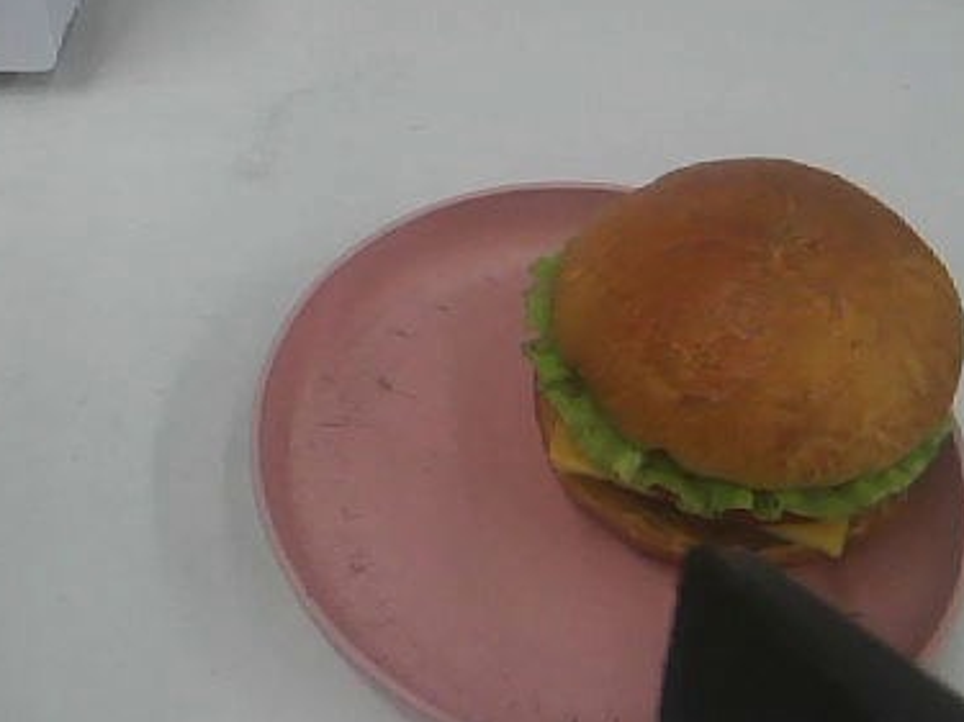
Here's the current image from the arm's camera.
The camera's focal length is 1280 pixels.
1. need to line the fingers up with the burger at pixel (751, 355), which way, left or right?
right
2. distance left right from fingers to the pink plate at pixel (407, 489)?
right: 4.1 centimeters
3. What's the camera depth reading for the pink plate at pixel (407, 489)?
40.1 centimeters
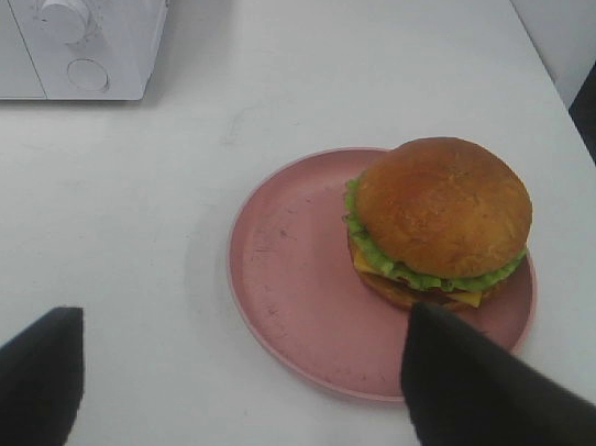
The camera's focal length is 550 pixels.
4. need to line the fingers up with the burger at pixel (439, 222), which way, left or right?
right
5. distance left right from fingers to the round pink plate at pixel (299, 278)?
right: 4.6 centimeters
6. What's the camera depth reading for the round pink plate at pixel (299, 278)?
40.1 centimeters
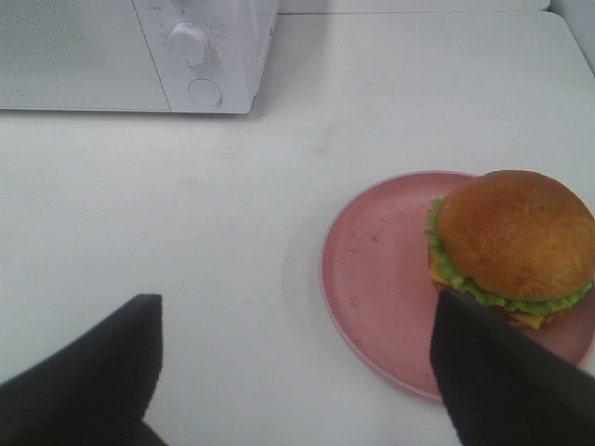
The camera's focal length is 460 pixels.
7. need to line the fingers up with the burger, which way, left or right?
right
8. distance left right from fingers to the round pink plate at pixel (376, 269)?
right: 7.4 centimeters
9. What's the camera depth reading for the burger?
30.6 centimeters
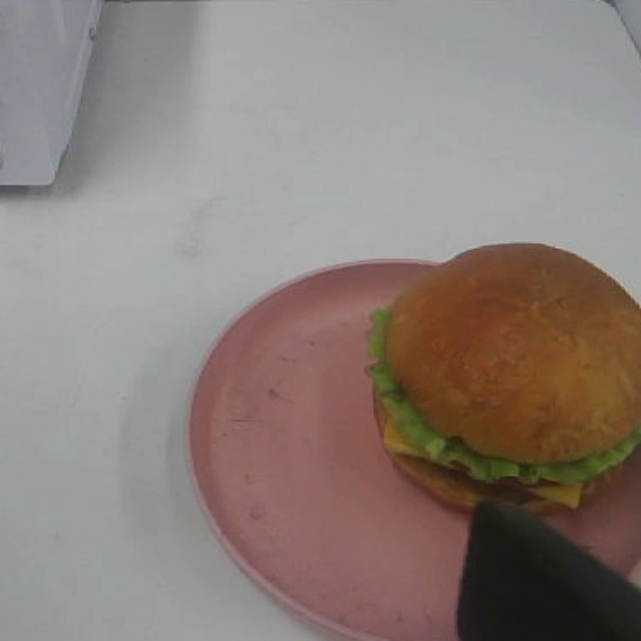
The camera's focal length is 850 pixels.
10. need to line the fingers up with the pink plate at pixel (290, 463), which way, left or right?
right
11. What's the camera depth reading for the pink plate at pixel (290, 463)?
40.2 centimeters
